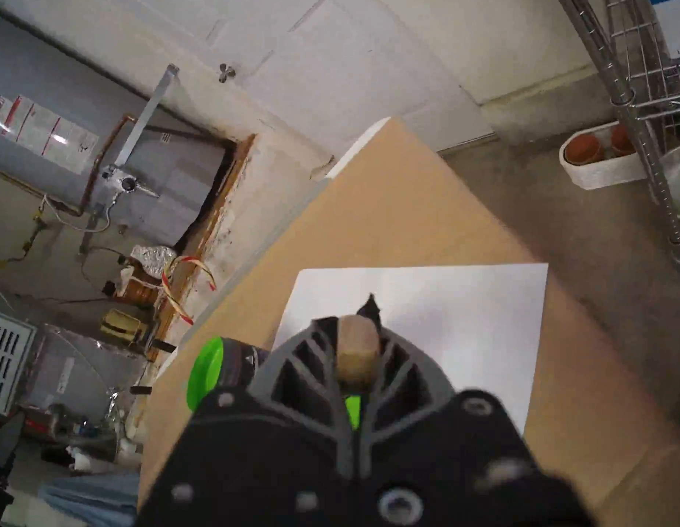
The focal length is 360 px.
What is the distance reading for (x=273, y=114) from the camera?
1598 millimetres

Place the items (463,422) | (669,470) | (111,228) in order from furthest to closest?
(111,228) > (669,470) > (463,422)

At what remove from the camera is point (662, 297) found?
0.71 metres

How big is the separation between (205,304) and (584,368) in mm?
1574

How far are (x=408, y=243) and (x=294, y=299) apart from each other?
6.29 inches

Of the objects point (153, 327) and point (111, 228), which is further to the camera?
point (111, 228)

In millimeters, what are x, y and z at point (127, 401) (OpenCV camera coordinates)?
(-925, 612, 1504)

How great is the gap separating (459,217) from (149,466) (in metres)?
0.58

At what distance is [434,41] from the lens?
3.101 ft

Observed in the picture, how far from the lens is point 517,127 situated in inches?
42.76

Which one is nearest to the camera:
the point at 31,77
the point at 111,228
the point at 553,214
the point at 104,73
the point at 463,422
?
the point at 463,422

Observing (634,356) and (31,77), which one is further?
(31,77)

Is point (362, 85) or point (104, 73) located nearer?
point (362, 85)

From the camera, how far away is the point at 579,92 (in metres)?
0.87

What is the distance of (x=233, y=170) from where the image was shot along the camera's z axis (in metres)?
1.72

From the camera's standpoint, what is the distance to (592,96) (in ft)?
2.84

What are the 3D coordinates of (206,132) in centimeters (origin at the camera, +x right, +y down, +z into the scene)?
(-72.0, -69.6, 184.0)

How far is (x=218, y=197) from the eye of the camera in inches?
66.95

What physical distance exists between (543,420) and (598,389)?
1.23 inches

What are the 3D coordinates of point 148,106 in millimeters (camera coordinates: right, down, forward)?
(-829, -669, 1429)

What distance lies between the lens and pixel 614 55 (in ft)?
1.06

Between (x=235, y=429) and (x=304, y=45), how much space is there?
132.6cm

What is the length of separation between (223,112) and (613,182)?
1.62 metres
